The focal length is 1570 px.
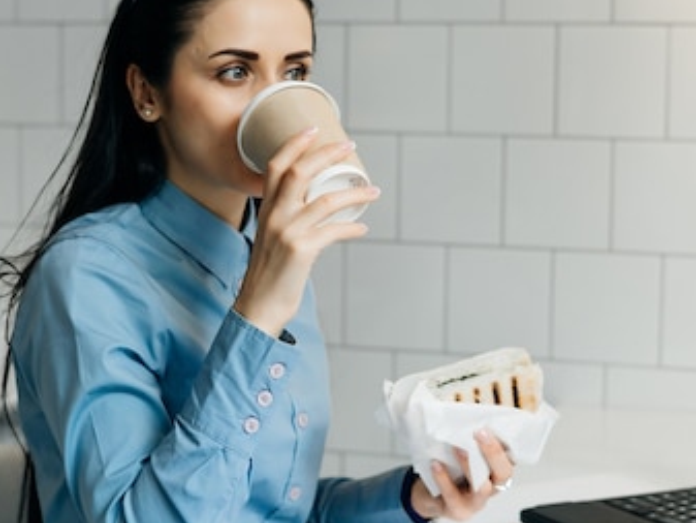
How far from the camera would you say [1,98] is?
2.61m

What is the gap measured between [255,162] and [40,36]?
1286mm

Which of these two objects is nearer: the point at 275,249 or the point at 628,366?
the point at 275,249

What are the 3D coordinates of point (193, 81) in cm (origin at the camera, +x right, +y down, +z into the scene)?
(-15, -17, 147)

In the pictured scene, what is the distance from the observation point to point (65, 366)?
135 centimetres

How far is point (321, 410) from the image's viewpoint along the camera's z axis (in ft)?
5.20

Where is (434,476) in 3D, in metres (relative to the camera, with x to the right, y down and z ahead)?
(0.08, 0.19, 1.41)

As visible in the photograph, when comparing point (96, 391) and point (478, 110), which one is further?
point (478, 110)

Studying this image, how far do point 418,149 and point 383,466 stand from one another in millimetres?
496

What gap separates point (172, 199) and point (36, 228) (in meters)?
1.15

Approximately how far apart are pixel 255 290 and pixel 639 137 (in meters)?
1.12

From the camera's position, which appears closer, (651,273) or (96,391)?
(96,391)

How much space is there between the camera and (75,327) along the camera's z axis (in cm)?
136

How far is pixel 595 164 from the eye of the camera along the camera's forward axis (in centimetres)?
232

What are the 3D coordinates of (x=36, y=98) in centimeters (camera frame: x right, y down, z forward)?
(-51, -27, 259)

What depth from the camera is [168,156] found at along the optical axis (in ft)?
5.11

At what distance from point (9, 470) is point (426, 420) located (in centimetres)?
53

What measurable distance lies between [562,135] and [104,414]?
46.4 inches

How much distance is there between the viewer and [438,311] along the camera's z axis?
241cm

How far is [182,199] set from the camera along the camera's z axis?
5.03ft

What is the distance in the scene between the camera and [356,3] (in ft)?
7.92
